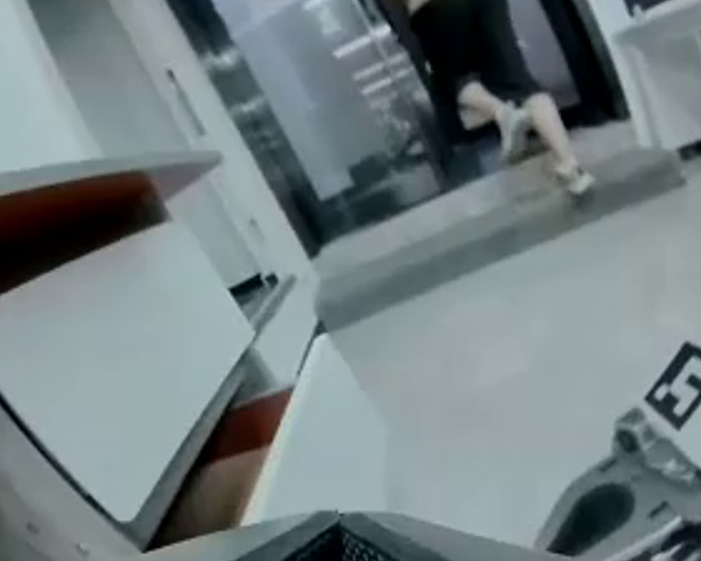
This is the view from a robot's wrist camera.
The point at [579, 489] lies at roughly 0.23 metres from the camera.
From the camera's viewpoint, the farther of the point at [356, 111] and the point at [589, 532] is the point at [356, 111].
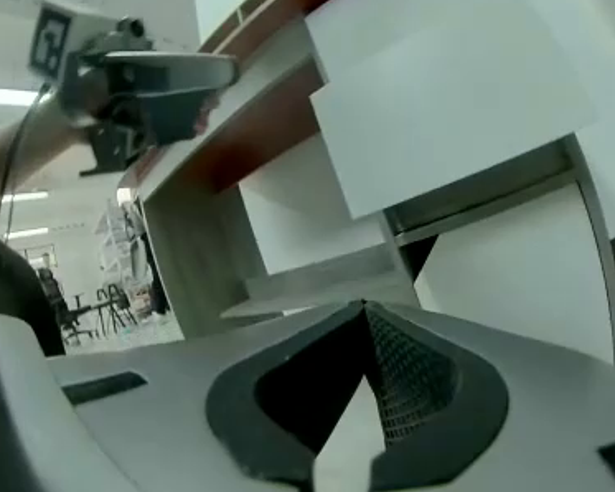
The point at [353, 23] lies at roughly 0.20 metres from the camera.
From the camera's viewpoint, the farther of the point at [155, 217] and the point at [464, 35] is the point at [155, 217].
